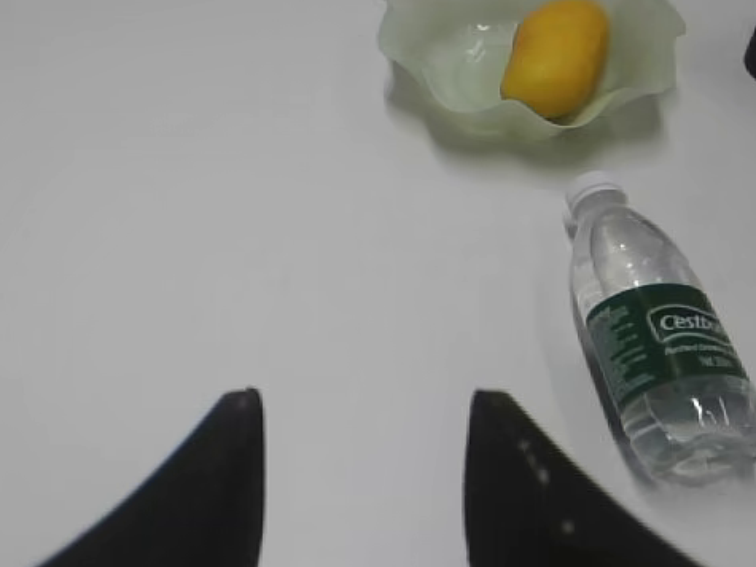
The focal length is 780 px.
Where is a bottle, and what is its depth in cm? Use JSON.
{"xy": [683, 394], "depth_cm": 34.1}
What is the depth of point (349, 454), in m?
0.38
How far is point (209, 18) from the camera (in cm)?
64.9
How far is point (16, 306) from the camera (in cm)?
44.4
